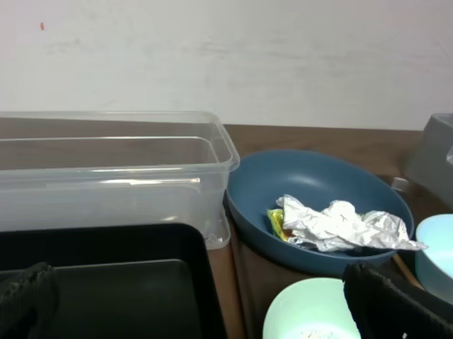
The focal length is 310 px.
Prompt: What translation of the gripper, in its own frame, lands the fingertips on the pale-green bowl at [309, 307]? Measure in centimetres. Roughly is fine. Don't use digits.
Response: Nine centimetres right, fourteen centimetres down, ten centimetres forward

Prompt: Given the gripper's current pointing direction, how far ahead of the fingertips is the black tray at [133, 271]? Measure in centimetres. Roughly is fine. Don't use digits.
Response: Fifteen centimetres

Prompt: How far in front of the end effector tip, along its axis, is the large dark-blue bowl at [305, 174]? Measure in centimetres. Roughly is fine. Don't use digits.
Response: Thirty-one centimetres

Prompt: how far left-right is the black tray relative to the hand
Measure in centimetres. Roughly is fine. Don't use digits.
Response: Six centimetres left

